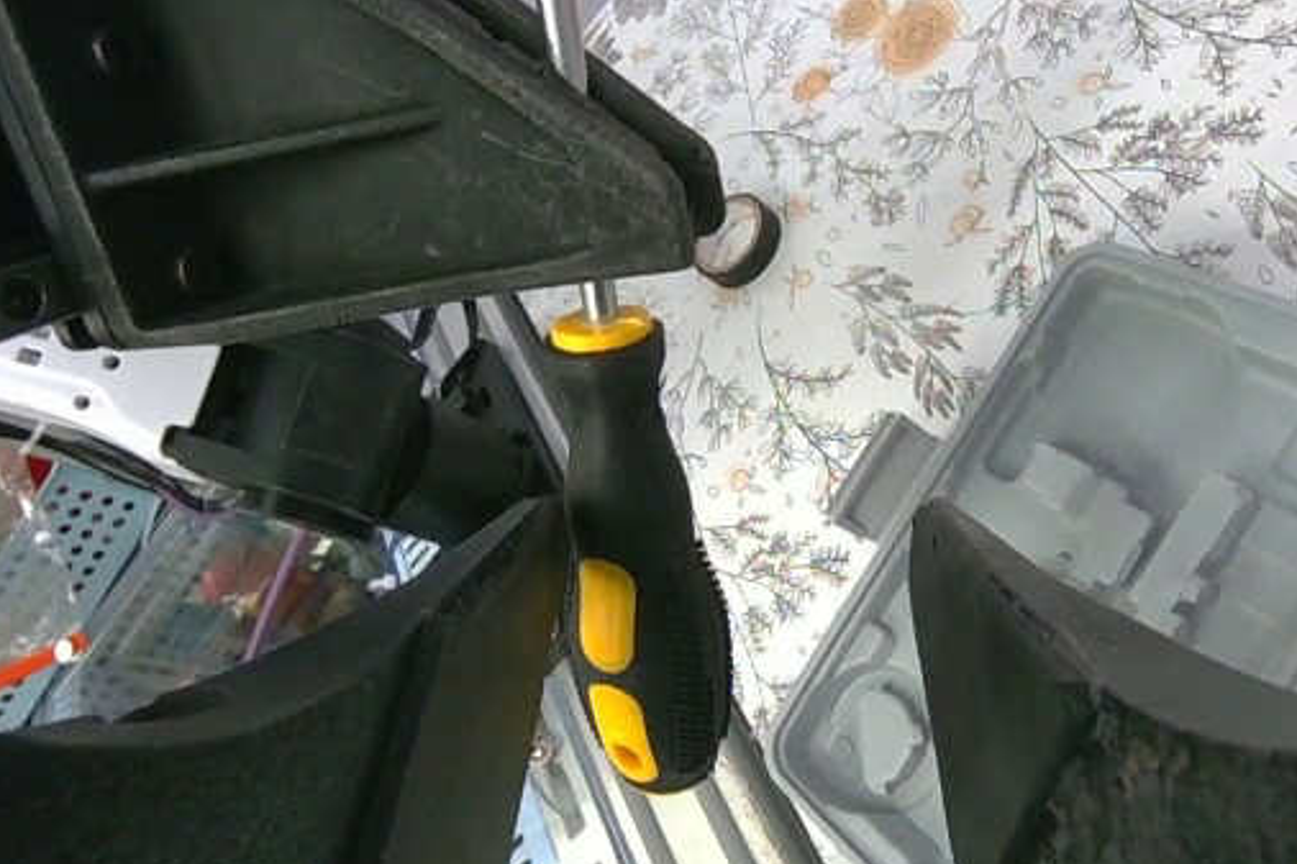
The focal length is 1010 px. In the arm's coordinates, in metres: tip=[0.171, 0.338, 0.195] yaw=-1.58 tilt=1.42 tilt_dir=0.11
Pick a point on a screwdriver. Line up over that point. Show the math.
Screwdriver: at (644, 624)
Spot straight below the gripper: (1155, 718)
Gap right in the picture ≈ -0.015 m
Gap up in the picture ≈ -0.013 m, ignoring height (the point only appears above the landing spot because of the viewpoint)
Picture right, in the arm's axes = (cos(yaw), sin(yaw)) = (cos(-1.58), sin(-1.58)) = (-0.009, -1.000)
Picture up, in the arm's axes = (-sin(yaw), cos(yaw)) = (1.000, -0.009)
Move = gap right × picture right + gap up × picture up = -0.015 × (-0.009, -1.000) + (-0.013) × (1.000, -0.009) = (-0.013, 0.015) m
New position = tip + move = (0.171, 0.338) + (-0.013, 0.015) = (0.158, 0.353) m
Length of the move = √((-0.013)² + 0.015²) = 0.01985 m
Lined up already (within 0.02 m)? 0.01985 < 0.02, so yes
